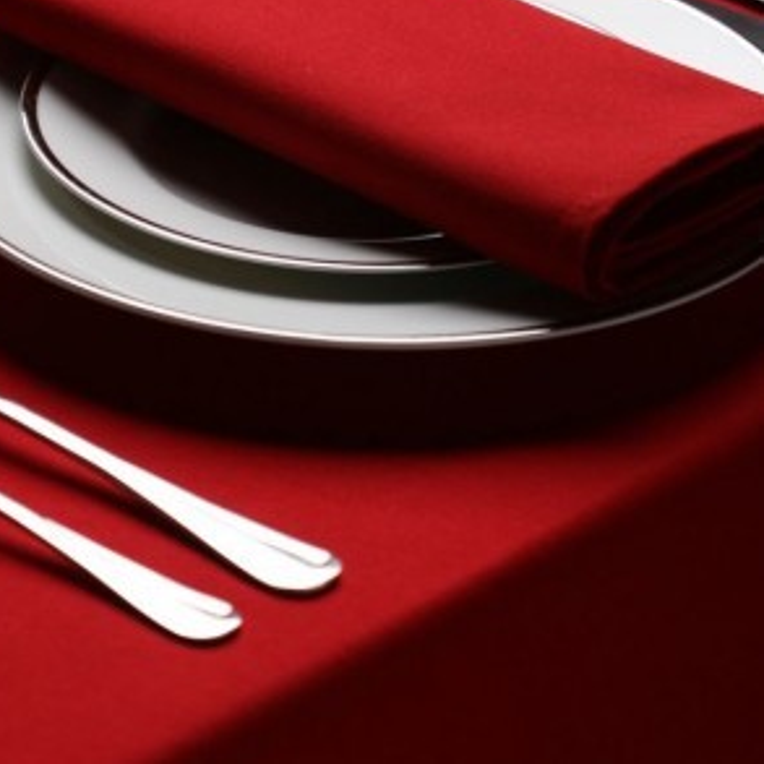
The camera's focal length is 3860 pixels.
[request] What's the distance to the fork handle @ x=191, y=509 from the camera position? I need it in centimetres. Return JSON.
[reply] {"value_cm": 96.1}
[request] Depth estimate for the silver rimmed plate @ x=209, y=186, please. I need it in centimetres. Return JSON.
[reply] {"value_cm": 106.4}
